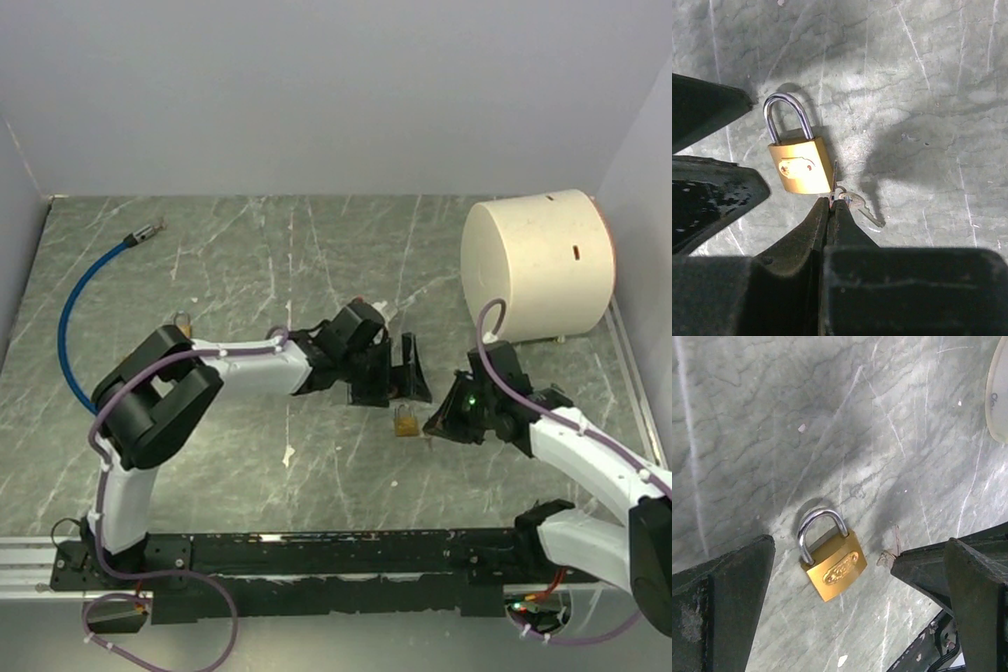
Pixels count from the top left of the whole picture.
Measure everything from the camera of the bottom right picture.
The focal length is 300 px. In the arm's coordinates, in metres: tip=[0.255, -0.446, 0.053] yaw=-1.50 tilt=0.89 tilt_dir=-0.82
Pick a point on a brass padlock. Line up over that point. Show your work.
Brass padlock: at (831, 565)
Going straight down, the gripper lands at: (818, 520)
Error right in the image ≈ 0.001 m
Error up in the image ≈ -0.025 m
Image right, in the arm's axes = (cos(yaw), sin(yaw)) = (cos(-1.50), sin(-1.50)) = (0.071, -0.997)
Image up, in the arm's axes = (-sin(yaw), cos(yaw)) = (0.997, 0.071)
Move = error right × image right + error up × image up = 0.001 × (0.071, -0.997) + (-0.025) × (0.997, 0.071) = (-0.025, -0.003) m
Target = tip + move = (0.255, -0.446) + (-0.025, -0.003) = (0.230, -0.449) m
Length of the move = √((-0.025)² + (-0.003)²) = 0.025 m
Lined up to begin with (within 0.02 m)? 0.025 ≥ 0.02, so no
